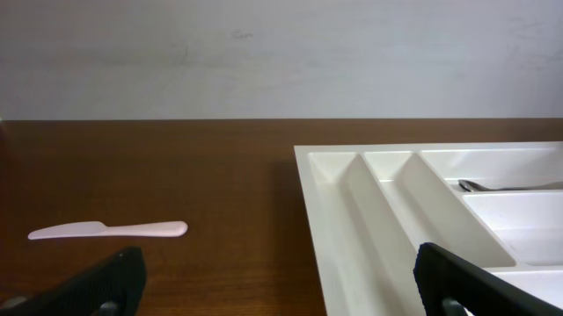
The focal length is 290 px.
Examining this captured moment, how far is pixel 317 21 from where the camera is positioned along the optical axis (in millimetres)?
525

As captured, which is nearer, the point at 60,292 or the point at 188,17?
the point at 60,292

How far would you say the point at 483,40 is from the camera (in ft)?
1.83

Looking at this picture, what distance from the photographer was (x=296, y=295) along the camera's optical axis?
27.0 centimetres

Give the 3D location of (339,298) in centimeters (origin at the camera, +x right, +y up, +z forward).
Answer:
(4.2, -10.4, 21.1)

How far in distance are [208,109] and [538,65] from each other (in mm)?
694

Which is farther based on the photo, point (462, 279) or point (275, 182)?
point (275, 182)

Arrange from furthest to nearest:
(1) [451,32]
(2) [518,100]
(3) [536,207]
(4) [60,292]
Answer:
(2) [518,100], (1) [451,32], (3) [536,207], (4) [60,292]

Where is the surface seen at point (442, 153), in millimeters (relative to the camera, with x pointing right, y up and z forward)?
(231, 8, 412)

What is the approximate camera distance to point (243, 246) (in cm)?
31.8

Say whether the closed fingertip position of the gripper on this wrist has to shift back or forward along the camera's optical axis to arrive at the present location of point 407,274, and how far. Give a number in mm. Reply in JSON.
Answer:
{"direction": "forward", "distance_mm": 170}

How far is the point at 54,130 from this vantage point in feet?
1.80

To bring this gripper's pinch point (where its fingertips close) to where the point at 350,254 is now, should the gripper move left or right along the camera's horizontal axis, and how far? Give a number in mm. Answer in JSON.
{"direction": "right", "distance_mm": 75}

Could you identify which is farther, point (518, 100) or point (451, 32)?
point (518, 100)

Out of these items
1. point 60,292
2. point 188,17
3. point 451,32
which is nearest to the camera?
point 60,292

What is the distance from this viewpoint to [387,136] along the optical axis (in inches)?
21.84

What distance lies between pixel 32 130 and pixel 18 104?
0.228 feet

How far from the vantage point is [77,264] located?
291 millimetres

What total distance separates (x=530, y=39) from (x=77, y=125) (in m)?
0.92

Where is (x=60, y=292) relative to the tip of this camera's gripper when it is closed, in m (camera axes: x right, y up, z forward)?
(-0.048, 0.004, -0.032)

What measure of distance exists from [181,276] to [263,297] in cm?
8.5

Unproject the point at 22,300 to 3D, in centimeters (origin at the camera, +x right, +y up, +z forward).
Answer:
(-23.6, -12.9, 25.7)

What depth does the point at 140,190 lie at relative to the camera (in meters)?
0.40

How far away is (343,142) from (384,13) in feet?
0.83

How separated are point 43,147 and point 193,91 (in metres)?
0.28

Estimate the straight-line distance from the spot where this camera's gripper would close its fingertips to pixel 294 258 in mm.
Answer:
223

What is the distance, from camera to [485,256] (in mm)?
268
